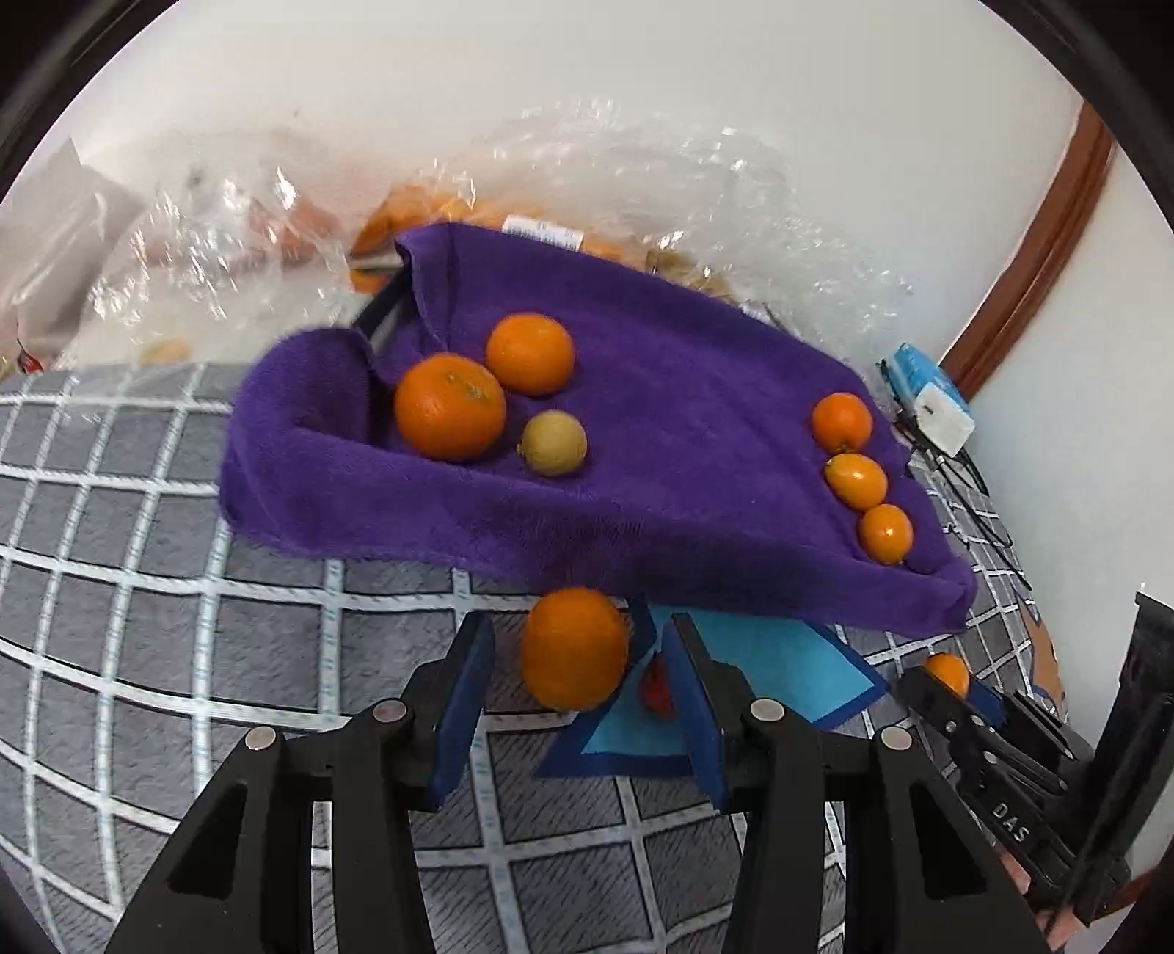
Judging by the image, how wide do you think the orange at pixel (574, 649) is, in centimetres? 3.0 centimetres
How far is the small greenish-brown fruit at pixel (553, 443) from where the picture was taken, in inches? 6.3 inches
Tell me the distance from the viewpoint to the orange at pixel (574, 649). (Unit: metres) 0.114 metres
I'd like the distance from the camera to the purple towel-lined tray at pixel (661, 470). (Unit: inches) 7.7 inches
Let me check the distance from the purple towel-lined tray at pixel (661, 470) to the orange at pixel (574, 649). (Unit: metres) 0.105 metres
